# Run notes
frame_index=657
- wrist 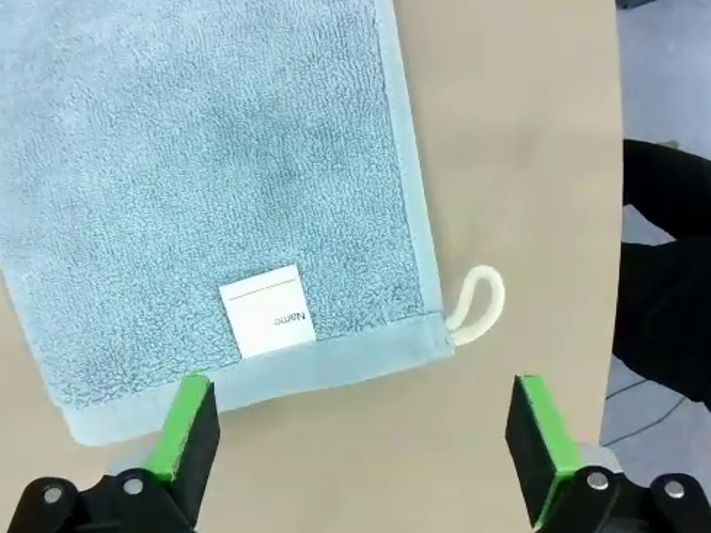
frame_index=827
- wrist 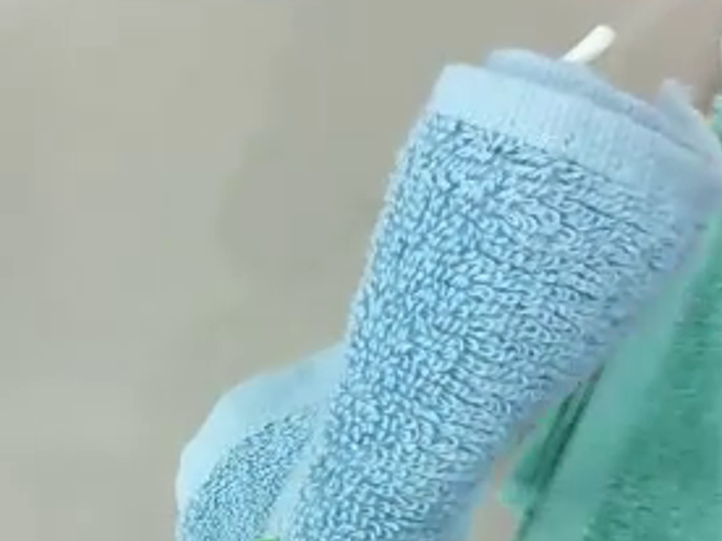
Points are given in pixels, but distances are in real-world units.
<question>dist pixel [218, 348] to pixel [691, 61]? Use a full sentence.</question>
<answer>Measured in 3D, the distance from pixel [218, 348] to pixel [691, 61] is 21.8 centimeters.</answer>
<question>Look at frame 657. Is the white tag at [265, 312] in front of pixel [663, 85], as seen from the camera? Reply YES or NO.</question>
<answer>YES</answer>
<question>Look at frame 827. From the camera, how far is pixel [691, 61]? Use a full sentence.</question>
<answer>From where the picture was taken, pixel [691, 61] is about 30.1 centimeters away.</answer>
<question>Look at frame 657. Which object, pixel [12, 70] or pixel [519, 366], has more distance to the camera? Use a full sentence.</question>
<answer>Of the pair pixel [12, 70] and pixel [519, 366], the one farther out is pixel [519, 366].</answer>
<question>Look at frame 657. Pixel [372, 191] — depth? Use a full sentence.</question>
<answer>The depth of pixel [372, 191] is 20.2 centimeters.</answer>
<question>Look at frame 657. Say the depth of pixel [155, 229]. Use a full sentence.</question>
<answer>The camera is separated from pixel [155, 229] by 19.2 centimeters.</answer>
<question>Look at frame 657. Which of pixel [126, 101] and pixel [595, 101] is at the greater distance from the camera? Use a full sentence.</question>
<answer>Of the pair pixel [126, 101] and pixel [595, 101], the one farther out is pixel [595, 101].</answer>
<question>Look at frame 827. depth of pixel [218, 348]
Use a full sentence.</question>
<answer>Relative to the camera, pixel [218, 348] sits at a depth of 39.2 centimeters.</answer>
